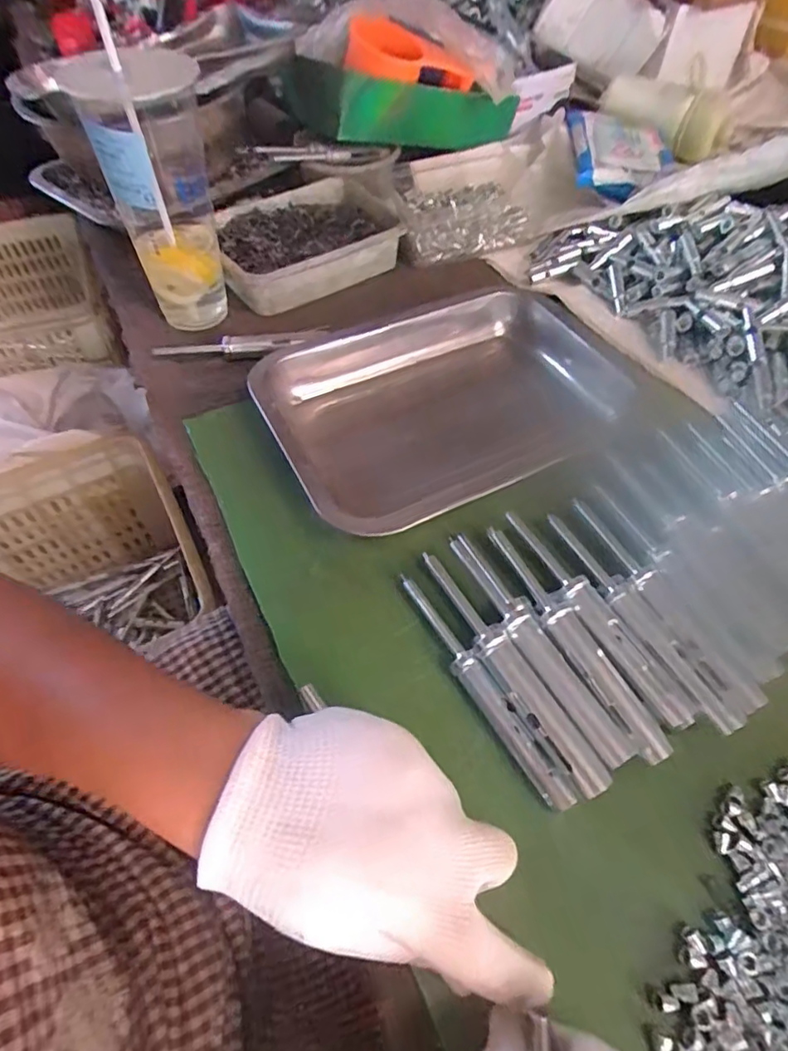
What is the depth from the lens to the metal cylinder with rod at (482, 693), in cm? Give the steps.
Edges: (410, 578), (568, 808)
True span across the view ~ 14.9 cm
Span in the image = sqrt((568 - 410)**2 + (808 - 578)**2) = 279 px
Focal length ~ 580 px
Depth = focal length * true span / span in the image = 580 * 14.9 / 279 = 31.0 cm
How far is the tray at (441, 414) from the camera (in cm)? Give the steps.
Edges: (298, 483), (603, 353)
True span across the view ~ 24.8 cm
Span in the image = sqrt((603 - 298)**2 + (483 - 353)**2) = 332 px
Depth = focal length * true span / span in the image = 580 * 24.8 / 332 = 43.3 cm
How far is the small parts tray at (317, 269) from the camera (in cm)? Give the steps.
Edges: (223, 270), (399, 220)
True span across the view ~ 17.7 cm
Span in the image = sqrt((399 - 223)**2 + (270 - 220)**2) = 183 px
Depth = focal length * true span / span in the image = 580 * 17.7 / 183 = 56.1 cm
